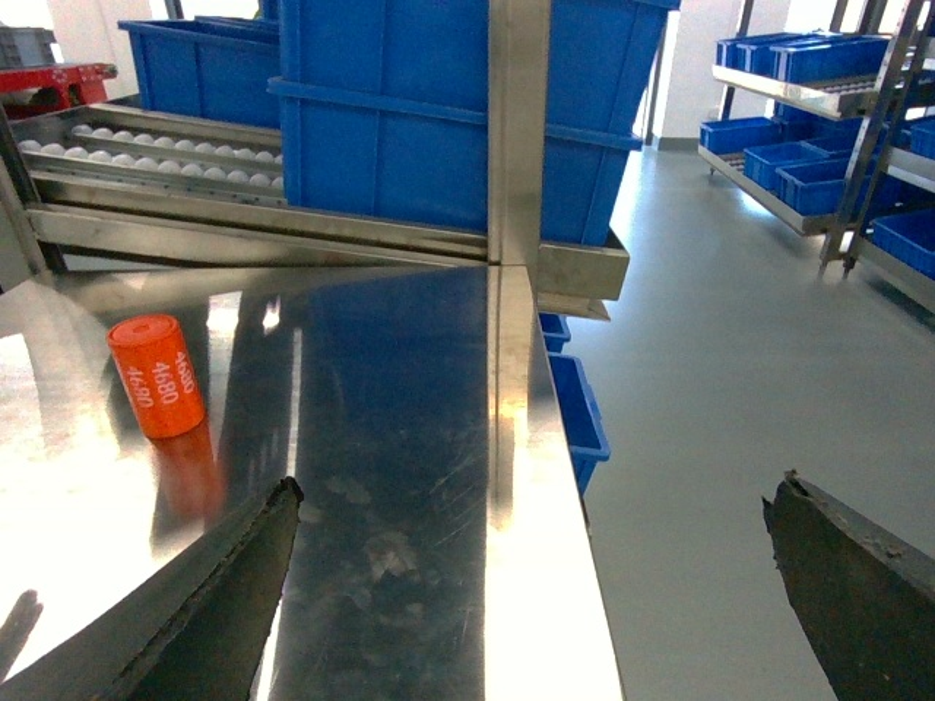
What is the real-world size of the capacitor at its longest?
About 93 mm.
